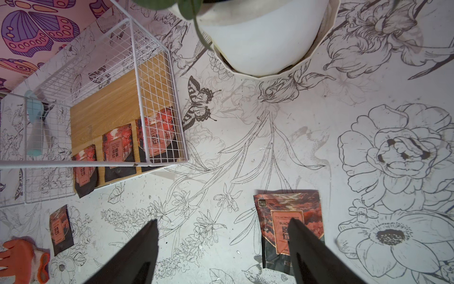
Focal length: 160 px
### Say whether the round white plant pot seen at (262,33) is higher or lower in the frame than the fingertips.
Higher

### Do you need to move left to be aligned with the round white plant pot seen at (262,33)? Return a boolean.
False

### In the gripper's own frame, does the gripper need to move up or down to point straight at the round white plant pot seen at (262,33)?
up

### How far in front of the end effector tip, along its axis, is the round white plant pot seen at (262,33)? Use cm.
9

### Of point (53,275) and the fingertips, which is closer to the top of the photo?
The fingertips

